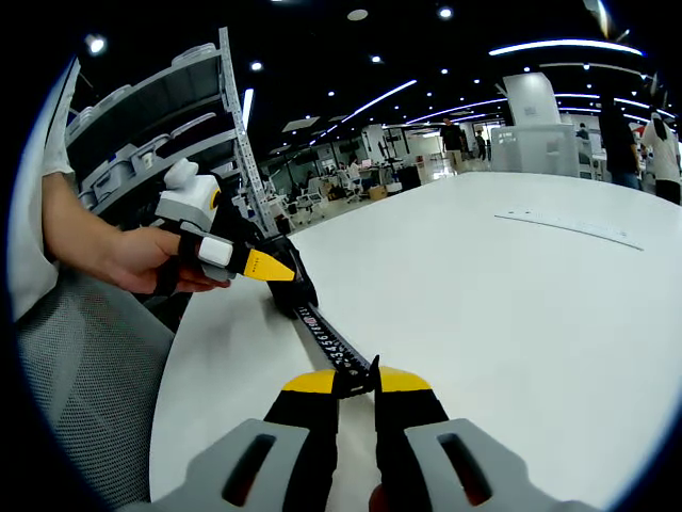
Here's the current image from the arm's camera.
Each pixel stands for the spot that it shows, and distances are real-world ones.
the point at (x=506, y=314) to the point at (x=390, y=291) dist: 0.124 m.
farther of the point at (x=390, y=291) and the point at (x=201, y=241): The point at (x=390, y=291).
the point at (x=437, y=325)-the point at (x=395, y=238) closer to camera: The point at (x=437, y=325).
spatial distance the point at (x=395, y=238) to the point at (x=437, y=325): 0.228 m.
